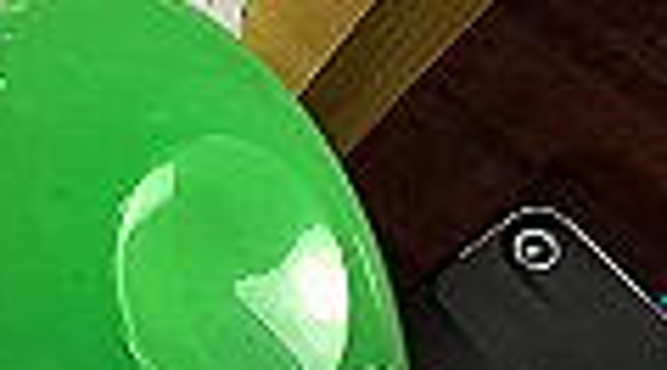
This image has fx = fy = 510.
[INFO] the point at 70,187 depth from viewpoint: 19.5 centimeters
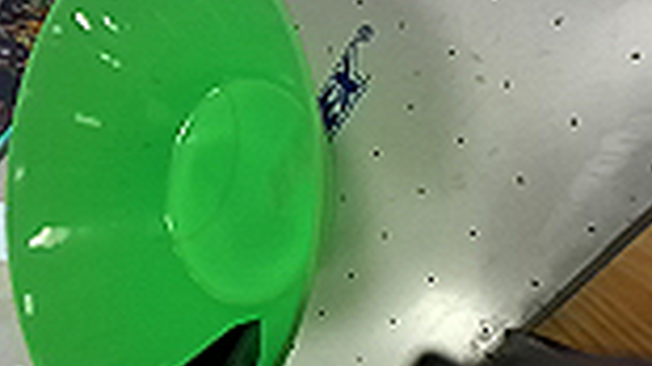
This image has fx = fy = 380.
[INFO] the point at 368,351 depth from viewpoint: 17.2 centimeters
